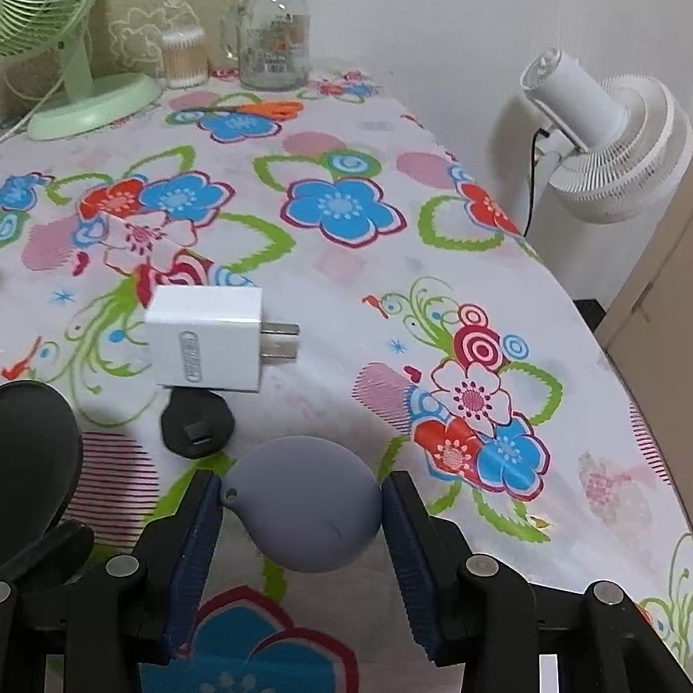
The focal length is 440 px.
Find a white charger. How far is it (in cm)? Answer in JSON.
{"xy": [209, 348], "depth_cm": 16.8}
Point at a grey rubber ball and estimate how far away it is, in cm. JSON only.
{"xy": [308, 504], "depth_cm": 11.1}
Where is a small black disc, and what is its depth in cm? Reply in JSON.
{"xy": [196, 430], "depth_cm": 17.2}
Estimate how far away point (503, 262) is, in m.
0.246
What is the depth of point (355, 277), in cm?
23.2
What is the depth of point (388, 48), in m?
0.505
